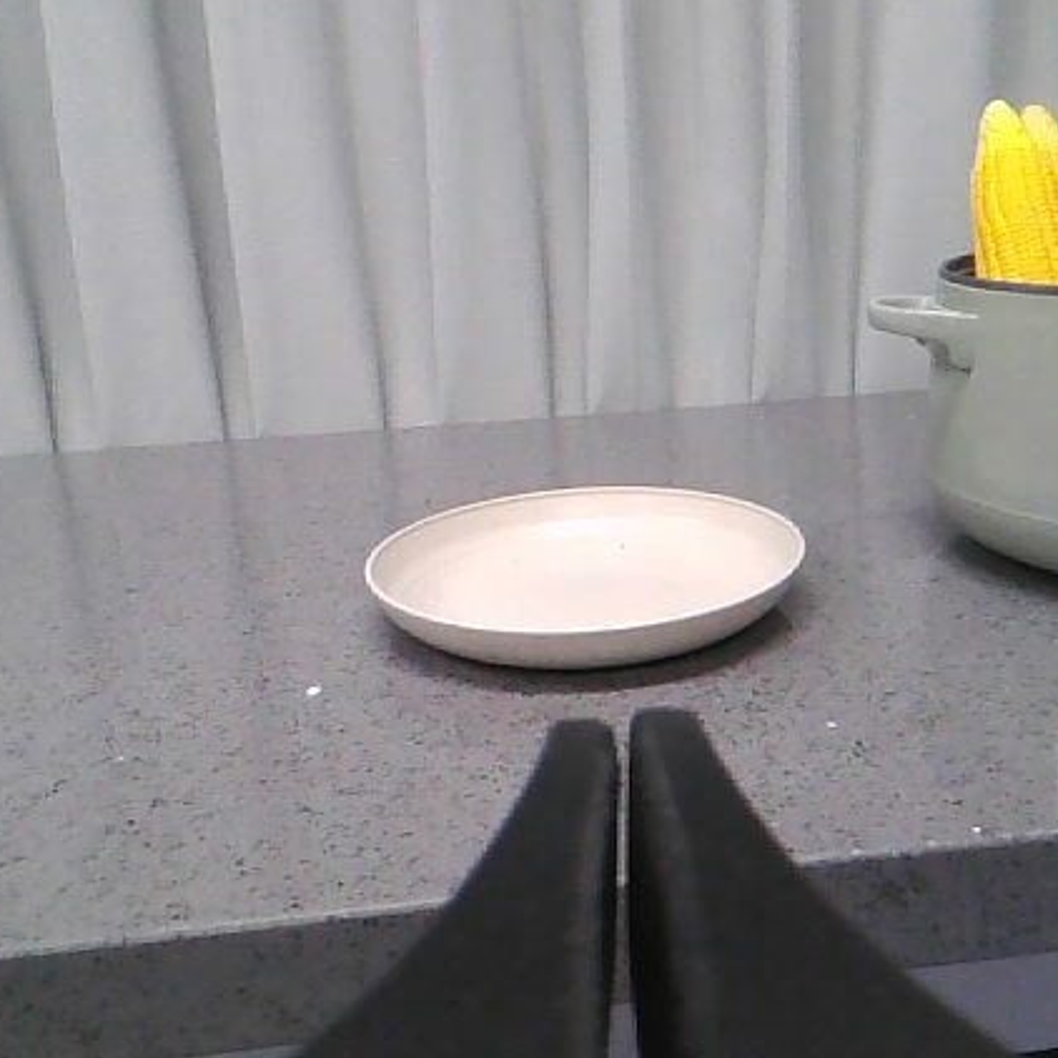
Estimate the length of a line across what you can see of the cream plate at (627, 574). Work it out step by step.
Actual size ≈ 18.5 cm
Edges: (375, 591), (798, 563)
Size in pixels = sqrt((798 - 375)^2 + (591 - 563)^2) = 424 px
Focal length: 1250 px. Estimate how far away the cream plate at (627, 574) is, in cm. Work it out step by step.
Distance = focal length * actual size / size in pixels = 1250 * 18.5 / 424 = 54.5 cm
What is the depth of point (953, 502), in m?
0.581
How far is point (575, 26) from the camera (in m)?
0.906
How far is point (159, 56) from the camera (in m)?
0.879
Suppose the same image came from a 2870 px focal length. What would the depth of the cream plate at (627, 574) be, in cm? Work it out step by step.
Distance = focal length * actual size / size in pixels = 2870 * 18.5 / 424 = 125.2 cm
